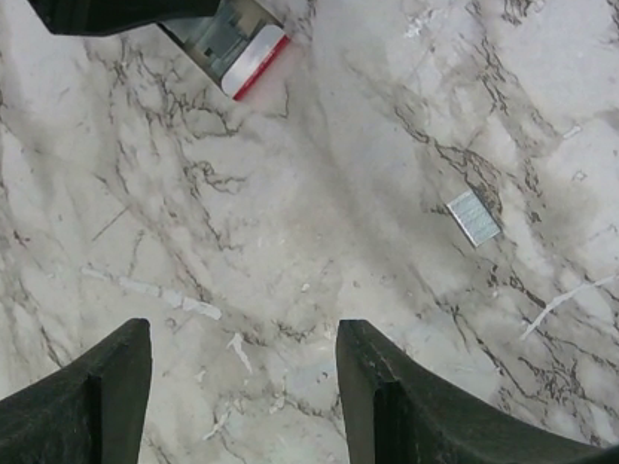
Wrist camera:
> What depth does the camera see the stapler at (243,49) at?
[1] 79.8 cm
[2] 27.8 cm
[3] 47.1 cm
2
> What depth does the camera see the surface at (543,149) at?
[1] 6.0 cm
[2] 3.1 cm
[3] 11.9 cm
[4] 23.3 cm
4
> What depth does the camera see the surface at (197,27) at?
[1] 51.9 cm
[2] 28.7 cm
2
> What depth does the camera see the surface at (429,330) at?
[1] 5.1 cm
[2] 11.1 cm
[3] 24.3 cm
3
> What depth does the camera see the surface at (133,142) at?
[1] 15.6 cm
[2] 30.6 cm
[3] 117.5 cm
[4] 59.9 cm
2
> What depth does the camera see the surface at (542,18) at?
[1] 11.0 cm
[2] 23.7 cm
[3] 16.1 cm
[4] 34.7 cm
2
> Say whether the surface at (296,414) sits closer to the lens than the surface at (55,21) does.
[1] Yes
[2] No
2
